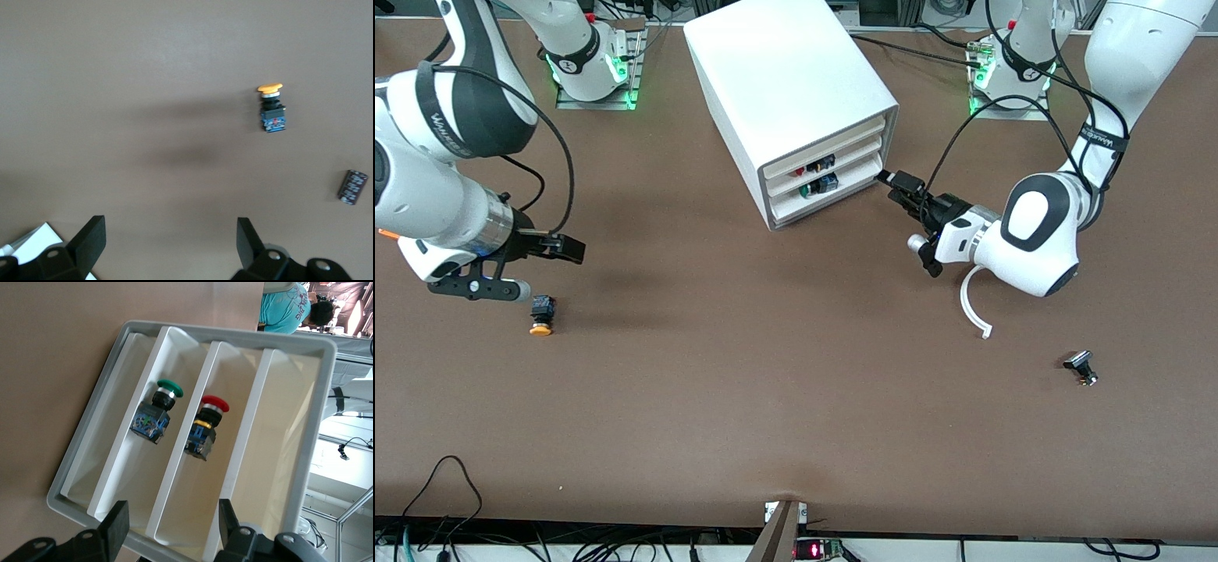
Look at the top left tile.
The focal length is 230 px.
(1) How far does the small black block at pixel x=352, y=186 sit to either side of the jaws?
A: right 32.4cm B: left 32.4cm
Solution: A
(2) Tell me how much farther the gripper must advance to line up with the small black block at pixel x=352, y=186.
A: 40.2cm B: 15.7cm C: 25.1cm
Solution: C
